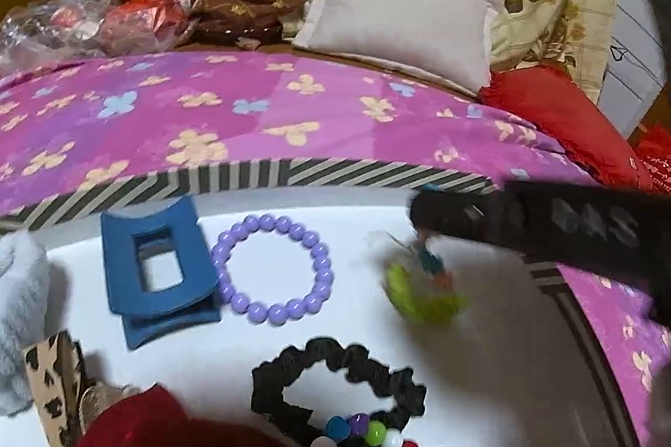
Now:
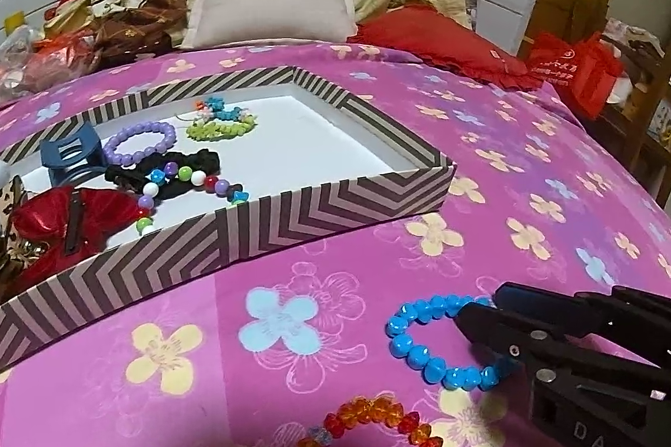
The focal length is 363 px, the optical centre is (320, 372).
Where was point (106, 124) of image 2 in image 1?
[214, 198]
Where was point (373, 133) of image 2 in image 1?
[576, 359]
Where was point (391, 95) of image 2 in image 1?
hidden
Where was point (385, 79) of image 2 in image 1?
hidden
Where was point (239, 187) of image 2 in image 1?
out of view
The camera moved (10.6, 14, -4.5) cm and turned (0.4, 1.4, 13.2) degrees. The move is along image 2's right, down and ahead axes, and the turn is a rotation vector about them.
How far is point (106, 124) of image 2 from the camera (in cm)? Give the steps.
Same point in image 1: (214, 198)
Lens distortion: too large to triangulate
Depth by eye ≈ 22.2 cm
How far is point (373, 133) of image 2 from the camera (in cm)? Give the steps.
Same point in image 1: (576, 359)
Lens distortion: too large to triangulate
Depth by eye ≈ 23.0 cm
